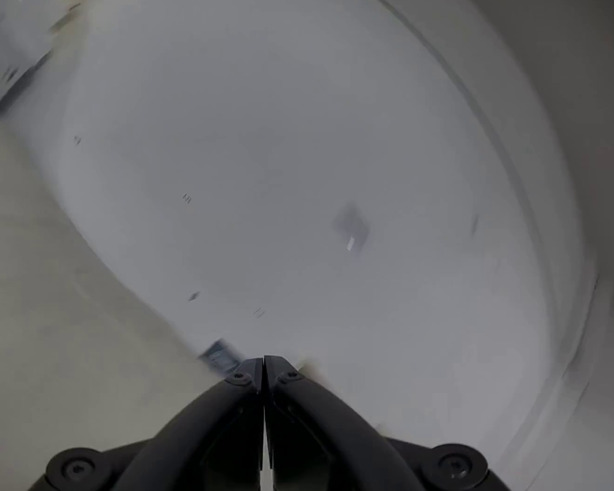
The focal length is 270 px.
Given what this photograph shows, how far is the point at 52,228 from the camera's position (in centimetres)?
60.3

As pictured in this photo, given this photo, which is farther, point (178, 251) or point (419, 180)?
point (419, 180)

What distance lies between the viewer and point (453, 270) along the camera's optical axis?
1.683 meters

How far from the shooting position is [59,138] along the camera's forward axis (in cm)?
83.8

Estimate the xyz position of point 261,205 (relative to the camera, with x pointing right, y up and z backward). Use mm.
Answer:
(-210, 186, -1211)

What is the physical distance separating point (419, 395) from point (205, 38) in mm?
2621

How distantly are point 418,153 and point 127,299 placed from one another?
176.6 centimetres

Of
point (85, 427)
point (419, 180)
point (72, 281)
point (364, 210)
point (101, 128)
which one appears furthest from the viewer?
point (419, 180)

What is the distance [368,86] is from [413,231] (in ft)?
3.039

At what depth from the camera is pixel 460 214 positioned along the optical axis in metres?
1.711

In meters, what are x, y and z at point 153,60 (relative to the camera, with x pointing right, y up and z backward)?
(-0.759, 0.979, -0.998)

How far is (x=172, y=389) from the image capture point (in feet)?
2.042

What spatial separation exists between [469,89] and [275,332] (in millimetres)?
2297

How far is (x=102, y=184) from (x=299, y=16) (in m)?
1.524

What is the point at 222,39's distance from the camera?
1.120 meters

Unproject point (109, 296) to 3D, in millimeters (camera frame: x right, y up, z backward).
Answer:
(-659, -175, -712)

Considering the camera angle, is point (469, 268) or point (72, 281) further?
point (469, 268)

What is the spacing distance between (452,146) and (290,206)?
1348 millimetres

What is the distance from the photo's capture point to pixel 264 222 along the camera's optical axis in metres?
1.216

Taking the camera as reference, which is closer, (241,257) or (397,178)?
(241,257)

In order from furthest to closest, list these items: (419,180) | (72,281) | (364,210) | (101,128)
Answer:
1. (419,180)
2. (364,210)
3. (101,128)
4. (72,281)

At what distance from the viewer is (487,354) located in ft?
6.288

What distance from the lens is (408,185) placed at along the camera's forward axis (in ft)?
5.008
